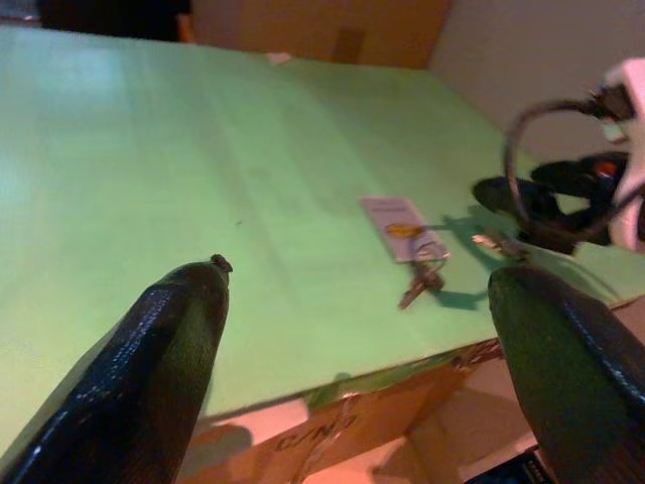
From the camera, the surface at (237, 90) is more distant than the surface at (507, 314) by 15 inches.
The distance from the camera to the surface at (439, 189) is 17 inches.
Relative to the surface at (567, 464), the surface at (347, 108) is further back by 18 inches.
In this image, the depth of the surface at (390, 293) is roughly 12 inches.
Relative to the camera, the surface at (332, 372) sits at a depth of 10 inches.
